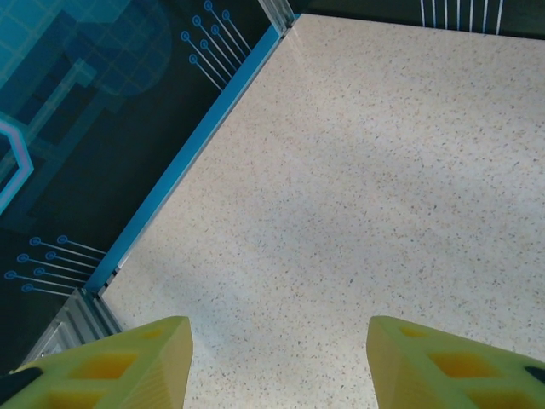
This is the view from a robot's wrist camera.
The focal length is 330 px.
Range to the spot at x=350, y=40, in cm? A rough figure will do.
About 60 centimeters.
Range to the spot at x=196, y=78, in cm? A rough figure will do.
About 68 centimeters.
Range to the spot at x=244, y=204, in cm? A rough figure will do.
About 57 centimeters.
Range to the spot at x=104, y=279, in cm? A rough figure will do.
About 69 centimeters.
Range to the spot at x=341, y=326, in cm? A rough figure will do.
About 42 centimeters.
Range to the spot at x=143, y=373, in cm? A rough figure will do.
About 6 centimeters.
